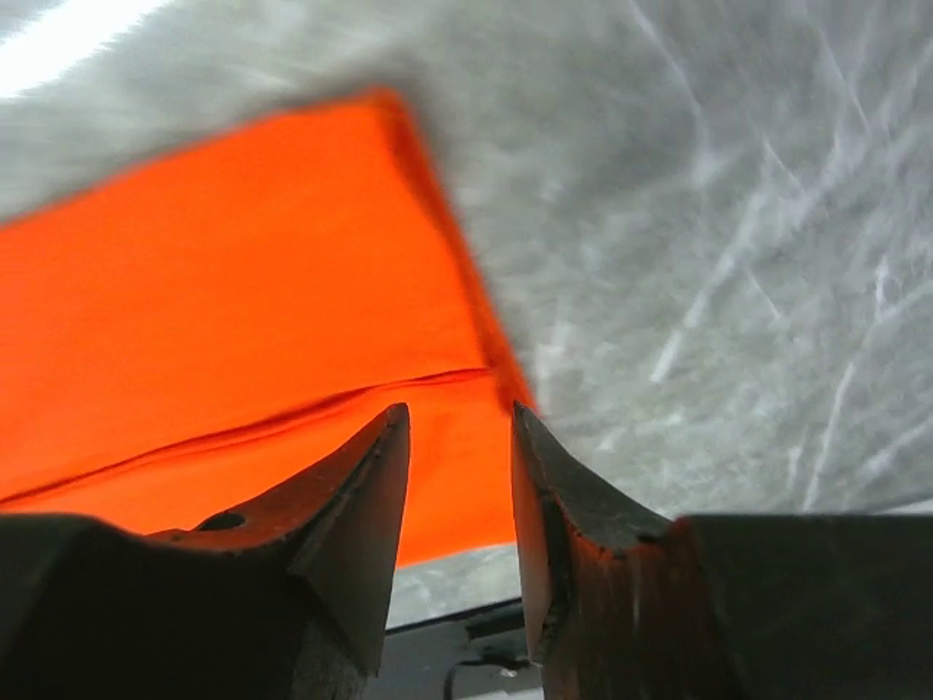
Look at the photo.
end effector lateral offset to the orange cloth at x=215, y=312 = left by 84 millimetres
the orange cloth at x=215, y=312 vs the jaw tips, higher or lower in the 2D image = higher
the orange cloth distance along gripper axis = 51 millimetres
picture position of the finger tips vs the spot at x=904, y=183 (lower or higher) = lower
